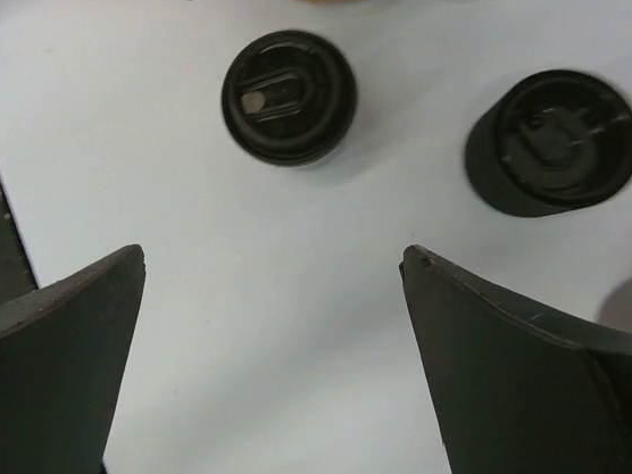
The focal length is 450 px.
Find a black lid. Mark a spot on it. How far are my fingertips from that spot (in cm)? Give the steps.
Where the fingertips would meet: at (272, 254), depth: about 14.9 cm
Black lid: at (289, 88), depth: about 27.7 cm
Ahead = object depth - fingertip depth = 27.7 - 14.9 = 12.8 cm
Right of the fingertips: about 1.0 cm
Down from the fingertips: about -8.9 cm
Distance = sqrt(ahead^2 + right^2 + down^2) = sqrt(12.8^2 + 1.0^2 + (-8.9)^2) = 15.6 cm
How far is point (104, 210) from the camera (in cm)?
40.8
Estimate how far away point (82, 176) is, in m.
0.416
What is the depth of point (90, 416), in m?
0.107
